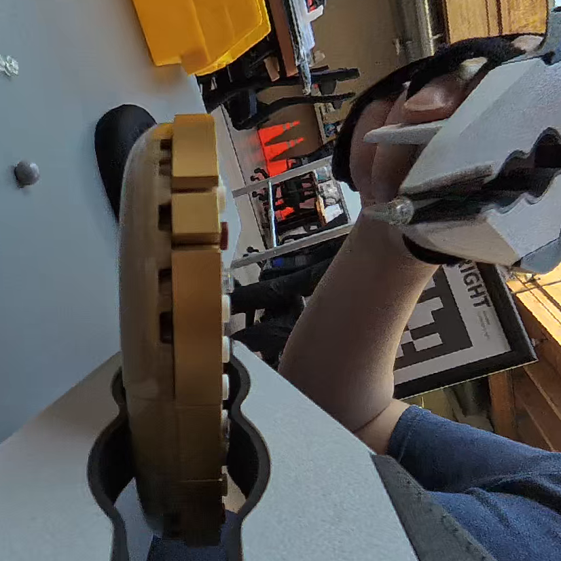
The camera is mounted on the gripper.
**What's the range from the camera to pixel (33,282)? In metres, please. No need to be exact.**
0.22 m

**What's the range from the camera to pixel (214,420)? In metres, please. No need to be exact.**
0.09 m

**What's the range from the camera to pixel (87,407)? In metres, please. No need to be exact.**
0.10 m

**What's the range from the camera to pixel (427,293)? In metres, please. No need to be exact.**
0.93 m

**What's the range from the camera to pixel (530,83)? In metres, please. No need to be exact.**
0.19 m

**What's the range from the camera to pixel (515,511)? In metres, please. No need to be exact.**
0.32 m

